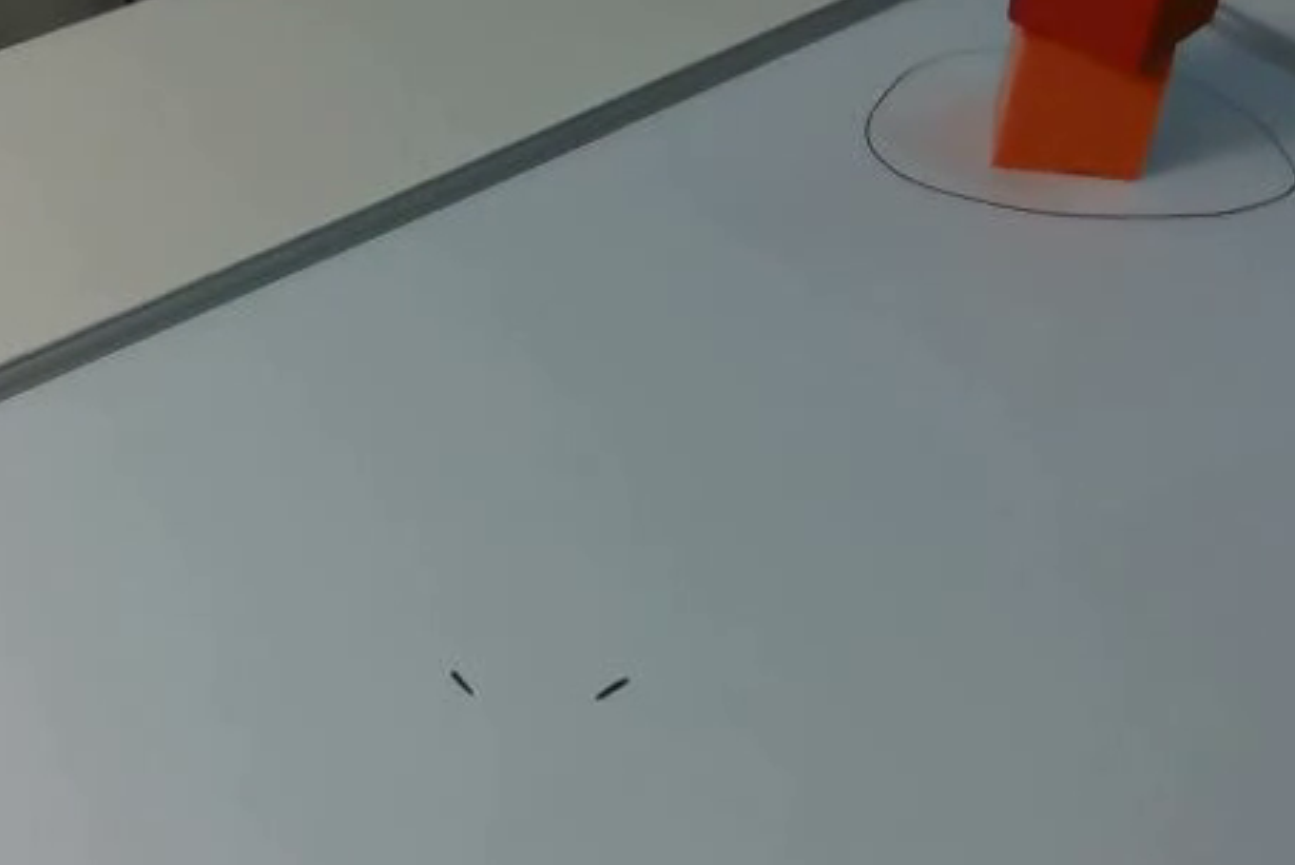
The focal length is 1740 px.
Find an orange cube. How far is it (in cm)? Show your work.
Pixel: (1073, 115)
Edge pixels: (999, 97), (1156, 128)
Apparent size = √((1156 − 999)² + (128 − 97)²) = 160 px
Physical size ≈ 5.3 cm
Depth = focal length × physical size / apparent size = 1740 × 5.3 / 160 = 57.6 cm
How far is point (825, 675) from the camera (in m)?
0.485
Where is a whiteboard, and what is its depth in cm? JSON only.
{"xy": [683, 603], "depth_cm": 50.5}
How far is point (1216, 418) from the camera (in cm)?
54.5
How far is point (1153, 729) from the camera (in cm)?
46.8
